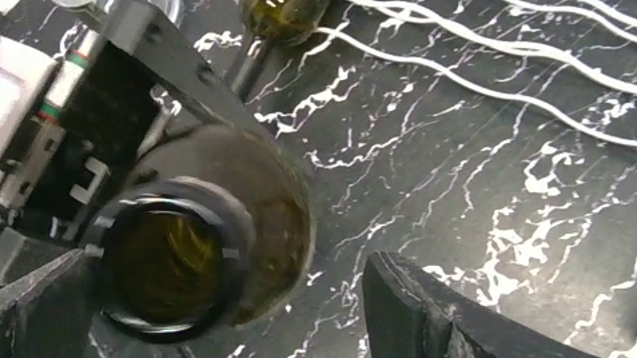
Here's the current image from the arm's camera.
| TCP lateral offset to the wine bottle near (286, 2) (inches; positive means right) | +1.3 |
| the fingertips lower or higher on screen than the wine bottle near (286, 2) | lower |
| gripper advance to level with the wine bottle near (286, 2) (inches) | 14.1 |
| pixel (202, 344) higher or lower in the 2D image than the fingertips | lower |
